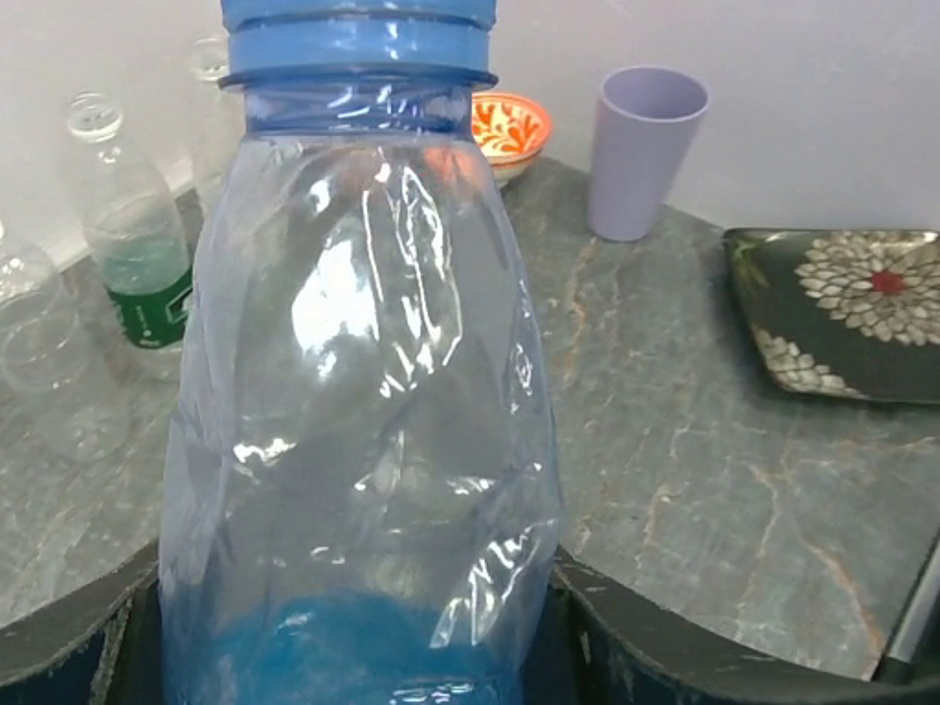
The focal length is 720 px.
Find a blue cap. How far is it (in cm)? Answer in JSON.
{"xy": [314, 33], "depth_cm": 7.6}
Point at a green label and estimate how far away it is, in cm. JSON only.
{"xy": [153, 318], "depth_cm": 51.6}
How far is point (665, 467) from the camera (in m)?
0.515
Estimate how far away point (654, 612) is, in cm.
9.5
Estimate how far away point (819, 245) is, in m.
0.623
